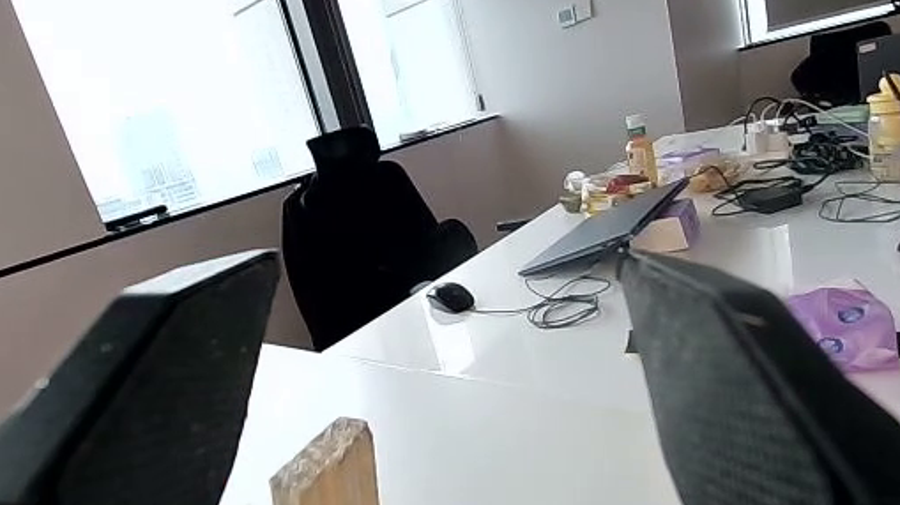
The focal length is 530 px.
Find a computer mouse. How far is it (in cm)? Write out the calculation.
Position in the image: (448, 297)
Opposite edges: (430, 290), (474, 305)
Size in the image = √((474 - 430)² + (305 - 290)²) = 46 px
Real size ≈ 8.2 cm
Depth = focal length × real size / size in the image = 530 × 8.2 / 46 = 94.5 cm
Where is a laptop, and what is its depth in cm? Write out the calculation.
Position in the image: (612, 230)
Opposite edges: (521, 274), (676, 197)
Size in the image = √((676 - 521)² + (274 - 197)²) = 173 px
Real size ≈ 30.6 cm
Depth = focal length × real size / size in the image = 530 × 30.6 / 173 = 93.7 cm
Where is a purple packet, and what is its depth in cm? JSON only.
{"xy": [844, 320], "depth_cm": 49.5}
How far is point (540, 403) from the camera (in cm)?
58.4
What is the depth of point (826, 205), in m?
0.926
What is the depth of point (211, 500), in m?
0.079
